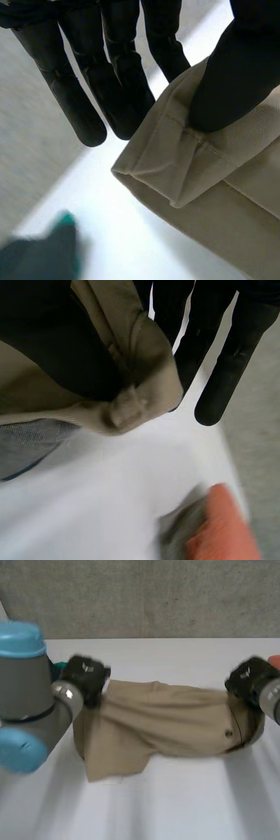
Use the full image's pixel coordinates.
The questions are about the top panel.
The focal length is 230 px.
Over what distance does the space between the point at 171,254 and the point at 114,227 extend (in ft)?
0.400

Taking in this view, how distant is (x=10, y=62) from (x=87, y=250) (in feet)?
1.496

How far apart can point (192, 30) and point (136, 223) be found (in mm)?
664

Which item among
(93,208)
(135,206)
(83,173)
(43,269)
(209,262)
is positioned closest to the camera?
(209,262)

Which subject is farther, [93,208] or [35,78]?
[35,78]

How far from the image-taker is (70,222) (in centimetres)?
38.2

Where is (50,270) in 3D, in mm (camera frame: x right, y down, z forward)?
(-109, 162, 285)

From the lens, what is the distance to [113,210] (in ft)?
1.232

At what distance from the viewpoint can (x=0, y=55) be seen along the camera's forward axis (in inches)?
21.10

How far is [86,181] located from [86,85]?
10.44 inches

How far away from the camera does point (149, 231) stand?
0.293 m

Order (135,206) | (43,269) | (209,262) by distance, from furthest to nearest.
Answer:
(135,206) → (43,269) → (209,262)

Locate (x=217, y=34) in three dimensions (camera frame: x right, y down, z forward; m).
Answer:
(0.205, -0.281, 0.594)

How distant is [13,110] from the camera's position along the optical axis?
0.566m

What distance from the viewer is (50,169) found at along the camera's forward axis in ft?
2.059

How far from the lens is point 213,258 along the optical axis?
215 millimetres

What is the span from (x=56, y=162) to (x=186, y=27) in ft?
1.891

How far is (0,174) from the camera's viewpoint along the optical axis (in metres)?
0.578

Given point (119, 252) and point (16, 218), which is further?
point (16, 218)

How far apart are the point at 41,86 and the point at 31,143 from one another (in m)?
0.145

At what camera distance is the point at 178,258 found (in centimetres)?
24.0

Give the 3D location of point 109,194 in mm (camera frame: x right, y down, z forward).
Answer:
(-54, 98, 417)

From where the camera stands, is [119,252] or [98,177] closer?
[119,252]
